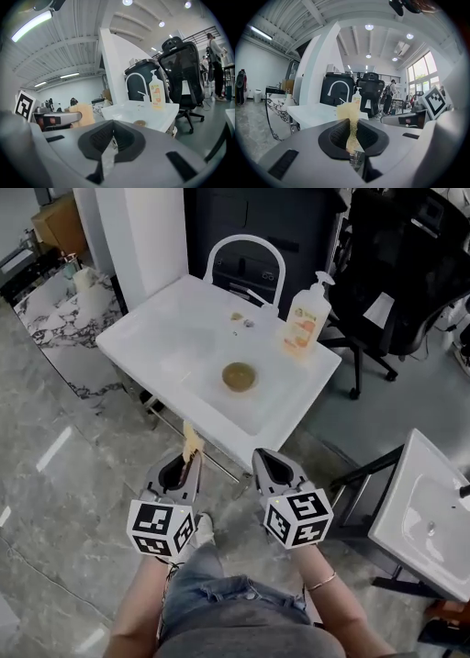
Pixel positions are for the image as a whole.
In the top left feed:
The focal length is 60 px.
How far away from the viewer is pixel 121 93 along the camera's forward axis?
0.924 metres

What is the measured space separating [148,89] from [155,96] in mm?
367

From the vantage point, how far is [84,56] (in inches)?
82.02

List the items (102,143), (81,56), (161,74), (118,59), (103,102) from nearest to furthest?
(102,143)
(161,74)
(118,59)
(103,102)
(81,56)

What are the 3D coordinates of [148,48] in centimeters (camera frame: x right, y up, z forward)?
(319.8, 436.4, 394.1)

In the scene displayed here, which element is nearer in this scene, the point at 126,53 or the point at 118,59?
the point at 118,59

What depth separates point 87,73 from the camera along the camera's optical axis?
3.507 m

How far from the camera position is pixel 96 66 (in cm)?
282.6

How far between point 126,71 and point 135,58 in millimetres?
1695

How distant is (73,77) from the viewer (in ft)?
11.609

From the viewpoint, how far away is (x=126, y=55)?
2173 mm

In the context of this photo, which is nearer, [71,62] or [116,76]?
[116,76]

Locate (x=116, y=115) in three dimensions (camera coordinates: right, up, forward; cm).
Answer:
(2.4, -23.6, 57.9)

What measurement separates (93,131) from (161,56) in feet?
3.004

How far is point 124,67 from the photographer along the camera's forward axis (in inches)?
82.22

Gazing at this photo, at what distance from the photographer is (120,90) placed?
91.8 cm

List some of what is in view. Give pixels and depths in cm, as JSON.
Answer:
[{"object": "bowl", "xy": [139, 123], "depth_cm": 45.3}]

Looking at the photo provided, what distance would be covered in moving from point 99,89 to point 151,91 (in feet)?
13.127
